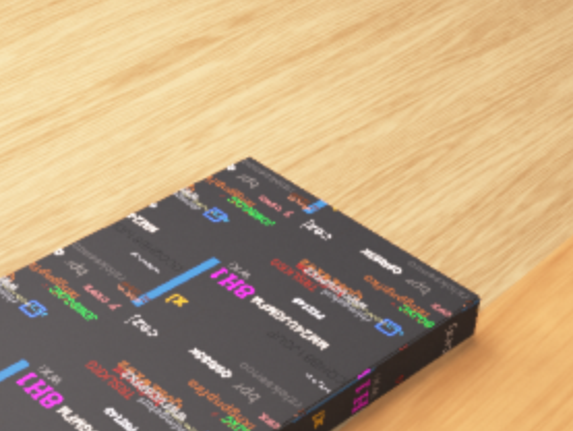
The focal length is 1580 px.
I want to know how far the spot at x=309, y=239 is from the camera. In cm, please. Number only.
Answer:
81.3
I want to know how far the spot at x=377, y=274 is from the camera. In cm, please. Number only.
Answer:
79.3
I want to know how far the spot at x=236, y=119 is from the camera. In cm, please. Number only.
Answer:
94.9
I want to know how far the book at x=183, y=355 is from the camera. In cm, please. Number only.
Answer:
73.1
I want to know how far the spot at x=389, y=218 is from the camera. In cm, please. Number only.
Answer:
87.6
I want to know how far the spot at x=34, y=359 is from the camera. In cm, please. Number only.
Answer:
72.0
